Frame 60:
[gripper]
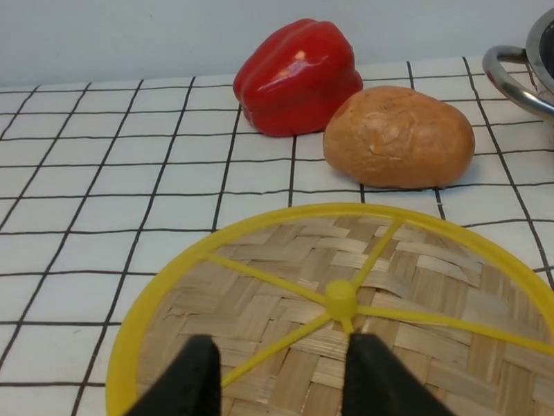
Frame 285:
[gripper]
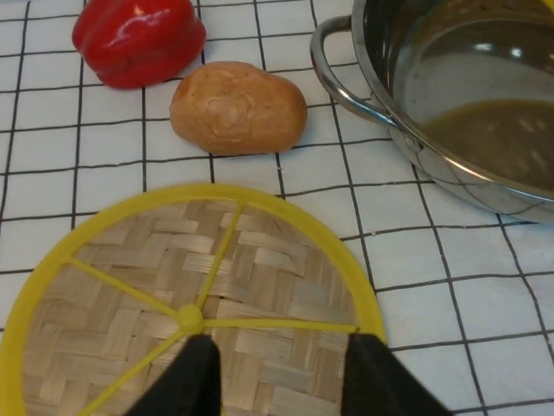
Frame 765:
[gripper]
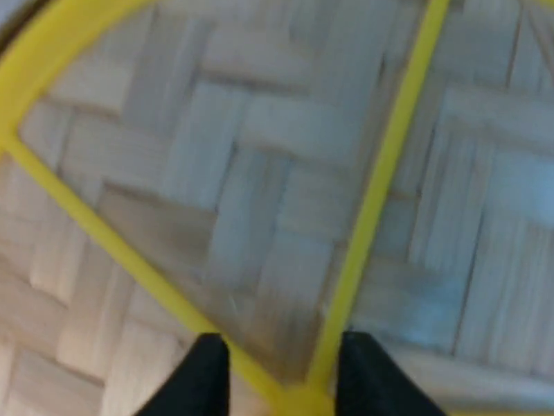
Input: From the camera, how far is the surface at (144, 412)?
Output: roughly 8.5 cm
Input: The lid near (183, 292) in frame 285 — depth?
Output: roughly 34.8 cm
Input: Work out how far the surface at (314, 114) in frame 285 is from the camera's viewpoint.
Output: roughly 46.2 cm
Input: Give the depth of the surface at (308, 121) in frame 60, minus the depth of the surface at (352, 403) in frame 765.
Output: 35.8 cm
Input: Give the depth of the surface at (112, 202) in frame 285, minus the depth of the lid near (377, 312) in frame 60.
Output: 14.6 cm
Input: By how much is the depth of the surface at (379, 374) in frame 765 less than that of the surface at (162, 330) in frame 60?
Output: 20.0 cm
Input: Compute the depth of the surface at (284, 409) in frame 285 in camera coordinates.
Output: roughly 32.2 cm
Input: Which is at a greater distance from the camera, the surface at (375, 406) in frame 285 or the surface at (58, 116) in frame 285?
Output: the surface at (58, 116) in frame 285
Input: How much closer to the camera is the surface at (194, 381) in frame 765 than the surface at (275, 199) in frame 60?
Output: 31.2 cm
